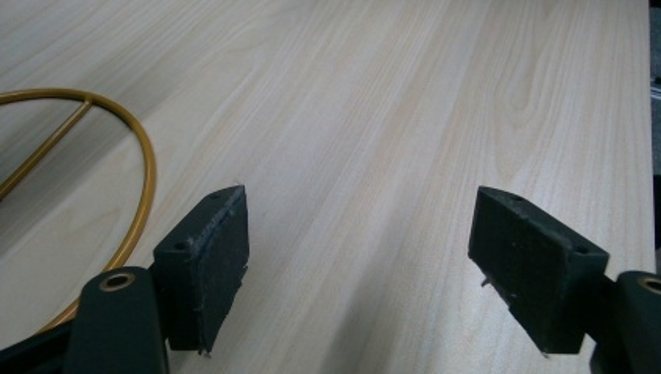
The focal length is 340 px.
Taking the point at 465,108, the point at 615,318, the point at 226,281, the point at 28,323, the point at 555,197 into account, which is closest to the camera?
the point at 615,318

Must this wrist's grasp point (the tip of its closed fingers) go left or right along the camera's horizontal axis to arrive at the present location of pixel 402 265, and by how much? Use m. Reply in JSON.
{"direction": "right", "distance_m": 0.023}

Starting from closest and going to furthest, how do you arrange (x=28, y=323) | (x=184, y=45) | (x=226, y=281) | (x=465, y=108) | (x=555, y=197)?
(x=226, y=281) < (x=28, y=323) < (x=555, y=197) < (x=465, y=108) < (x=184, y=45)

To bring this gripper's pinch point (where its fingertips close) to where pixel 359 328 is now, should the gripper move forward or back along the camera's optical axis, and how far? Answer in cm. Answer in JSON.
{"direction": "forward", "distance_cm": 2.4}

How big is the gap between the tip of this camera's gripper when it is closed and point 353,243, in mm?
46

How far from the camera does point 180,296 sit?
0.222 ft

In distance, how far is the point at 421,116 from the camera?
0.640ft

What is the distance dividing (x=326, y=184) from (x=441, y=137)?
0.07 meters

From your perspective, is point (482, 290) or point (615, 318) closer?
point (615, 318)

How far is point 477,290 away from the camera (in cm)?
14.5

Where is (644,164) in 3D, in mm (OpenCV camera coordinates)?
(167, -12, 178)

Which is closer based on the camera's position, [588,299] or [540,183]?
[588,299]

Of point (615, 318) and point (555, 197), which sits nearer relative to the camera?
point (615, 318)

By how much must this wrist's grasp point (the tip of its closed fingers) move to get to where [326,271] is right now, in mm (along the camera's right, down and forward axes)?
(-11, 30, 36)

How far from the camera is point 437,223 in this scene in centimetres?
16.1

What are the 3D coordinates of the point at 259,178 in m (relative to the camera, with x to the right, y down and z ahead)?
(-0.036, -0.005, 0.174)

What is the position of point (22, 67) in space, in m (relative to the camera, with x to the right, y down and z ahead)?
(-0.198, -0.077, 0.216)

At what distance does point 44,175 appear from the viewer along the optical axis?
0.17 meters

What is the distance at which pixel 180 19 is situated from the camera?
241 mm

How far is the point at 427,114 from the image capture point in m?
0.20

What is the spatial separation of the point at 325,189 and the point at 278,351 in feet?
0.25

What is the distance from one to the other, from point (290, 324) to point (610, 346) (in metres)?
0.11

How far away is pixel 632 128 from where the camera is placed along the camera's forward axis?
0.19 meters

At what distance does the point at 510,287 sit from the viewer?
83mm

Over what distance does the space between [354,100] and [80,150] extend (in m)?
0.15

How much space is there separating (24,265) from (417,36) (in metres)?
0.25

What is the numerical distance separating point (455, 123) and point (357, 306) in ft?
0.38
